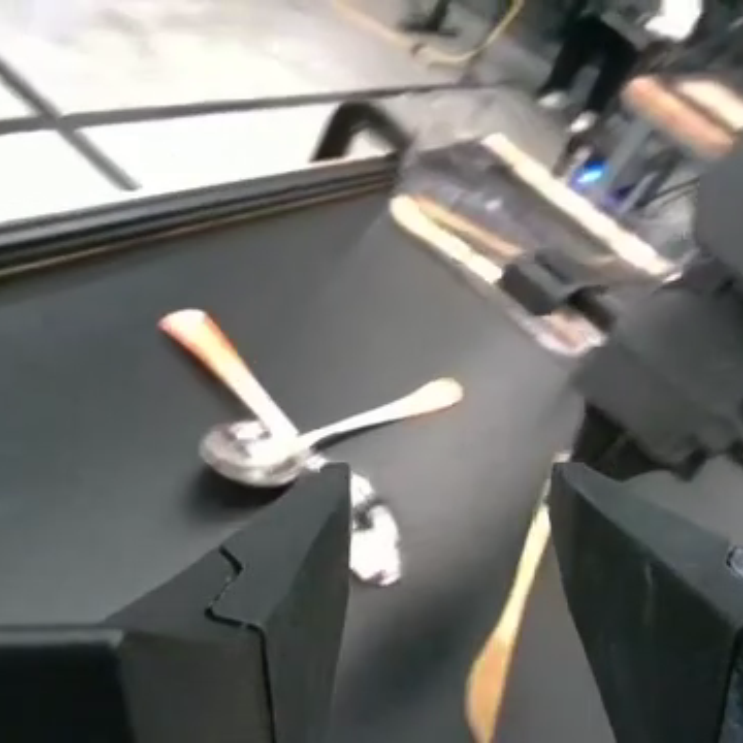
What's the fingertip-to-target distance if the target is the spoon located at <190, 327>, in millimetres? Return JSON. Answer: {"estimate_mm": 316}
